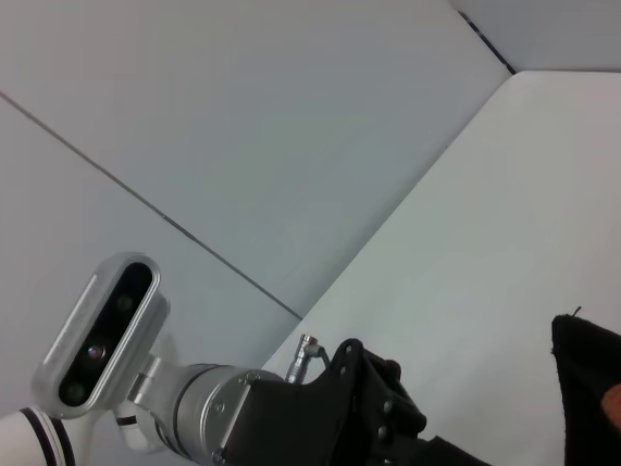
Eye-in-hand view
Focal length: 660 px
Work out how far pixel (508, 372) is from the camera's viewpoint. Use cm.
49.4 cm
Work out how far pixel (175, 311) is from the camera's viewpoint. Use cm.
75.8 cm
Work out how far pixel (374, 59) is from the camera's viewpoint. Use cm.
74.6 cm
Work out how far pixel (492, 122) is from the camera's viewpoint. Use cm.
75.4 cm
Work out how far pixel (523, 82) is from the camera's viewpoint. Use cm.
75.7 cm
Work out how far pixel (421, 323) is from the camera's viewpoint. Use cm.
61.4 cm
What's the depth to pixel (208, 40), in cm?
68.6 cm
